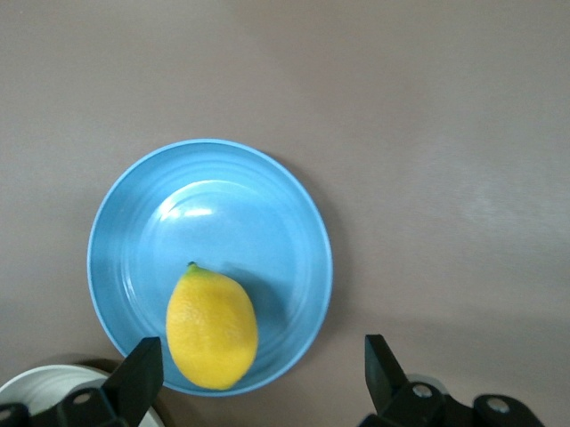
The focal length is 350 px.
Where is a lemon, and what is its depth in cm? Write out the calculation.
Position in the image: (210, 316)
Edges: (190, 380), (232, 280)
Span in pixels = sqrt((232 - 190)**2 + (380 - 280)**2) = 108 px
Physical span ~ 6.9 cm
Distance = focal length * physical span / span in pixels = 350 * 6.9 / 108 = 22.4 cm
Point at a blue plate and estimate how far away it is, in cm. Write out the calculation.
Position in the image: (215, 204)
Edges: (109, 192), (313, 340)
Span in pixels = sqrt((313 - 109)**2 + (340 - 192)**2) = 252 px
Physical span ~ 19.3 cm
Distance = focal length * physical span / span in pixels = 350 * 19.3 / 252 = 26.8 cm
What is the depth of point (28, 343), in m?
0.322
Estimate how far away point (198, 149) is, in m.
0.264
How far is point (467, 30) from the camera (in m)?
0.248
